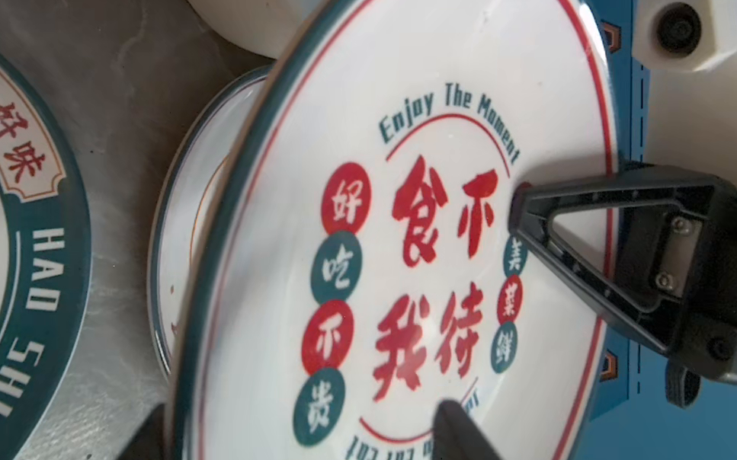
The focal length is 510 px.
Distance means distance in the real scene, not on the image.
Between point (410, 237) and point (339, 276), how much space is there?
30 mm

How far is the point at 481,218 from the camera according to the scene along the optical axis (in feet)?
0.574

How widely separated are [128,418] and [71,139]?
0.128 m

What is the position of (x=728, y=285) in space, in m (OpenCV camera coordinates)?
(0.131, 0.017, 0.211)

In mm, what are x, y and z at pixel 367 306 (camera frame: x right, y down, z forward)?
(-1, 17, 134)

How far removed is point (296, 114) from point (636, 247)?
0.587 feet

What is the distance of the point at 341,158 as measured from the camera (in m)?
0.110

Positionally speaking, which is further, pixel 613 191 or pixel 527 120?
pixel 613 191

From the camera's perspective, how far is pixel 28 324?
0.191 m

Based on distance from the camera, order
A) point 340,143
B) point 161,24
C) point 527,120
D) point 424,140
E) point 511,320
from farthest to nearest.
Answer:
point 161,24 → point 511,320 → point 527,120 → point 424,140 → point 340,143

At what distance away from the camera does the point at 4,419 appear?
187mm

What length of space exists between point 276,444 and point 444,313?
7.2 centimetres

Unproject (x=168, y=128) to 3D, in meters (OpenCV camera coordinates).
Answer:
(-0.102, -0.048, 0.245)

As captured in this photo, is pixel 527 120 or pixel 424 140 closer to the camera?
pixel 424 140

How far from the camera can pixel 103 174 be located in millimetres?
219

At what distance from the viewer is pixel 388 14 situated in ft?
0.342

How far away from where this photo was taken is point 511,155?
0.587 feet

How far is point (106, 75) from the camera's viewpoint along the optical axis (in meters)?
0.213

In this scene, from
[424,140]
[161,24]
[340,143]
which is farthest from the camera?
[161,24]

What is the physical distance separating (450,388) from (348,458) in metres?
0.050

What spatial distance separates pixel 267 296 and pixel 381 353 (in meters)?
0.052

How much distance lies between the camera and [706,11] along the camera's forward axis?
0.204 metres

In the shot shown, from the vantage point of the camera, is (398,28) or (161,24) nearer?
(398,28)
